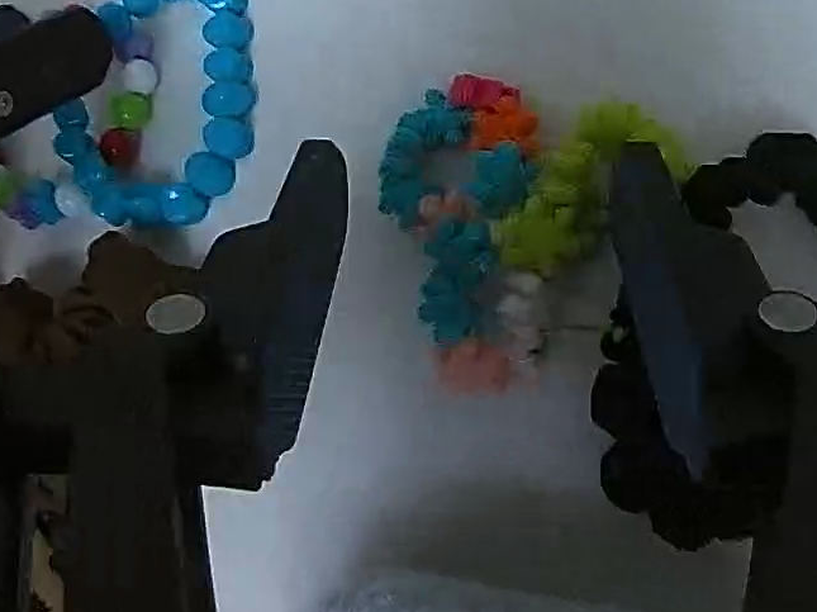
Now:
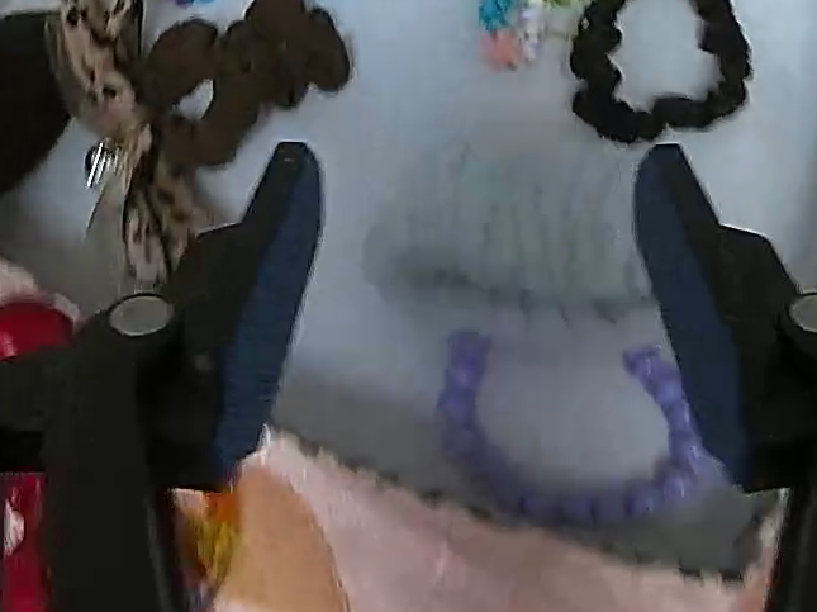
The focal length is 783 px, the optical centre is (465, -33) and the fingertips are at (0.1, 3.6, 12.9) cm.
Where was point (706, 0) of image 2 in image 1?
out of view
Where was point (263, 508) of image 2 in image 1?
out of view
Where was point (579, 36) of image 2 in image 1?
[611, 341]
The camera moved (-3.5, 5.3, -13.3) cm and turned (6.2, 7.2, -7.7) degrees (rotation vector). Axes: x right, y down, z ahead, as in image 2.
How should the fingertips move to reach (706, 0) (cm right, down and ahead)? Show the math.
In image 1: out of view, so can't triangulate
Depth ≈ 24.5 cm
Right of the camera ≈ 7.8 cm
Down from the camera ≈ 1.1 cm
Offset = (right, down, depth) − fingertips = (7.8, 1.1, 24.5) − (0.1, 3.6, 12.9) = (7.7, -2.5, 11.6) cm
Would closing now pinch that exact spot? no
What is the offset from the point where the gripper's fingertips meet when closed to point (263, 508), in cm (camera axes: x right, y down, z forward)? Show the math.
In image 1: out of view, so can't triangulate
Depth ≈ 17.1 cm
Right of the camera ≈ -5.5 cm
Down from the camera ≈ 14.8 cm
Offset = (right, down, depth) − fingertips = (-5.5, 14.8, 17.1) − (0.1, 3.6, 12.9) = (-5.6, 11.2, 4.2) cm
Would closing now pinch that exact spot? no
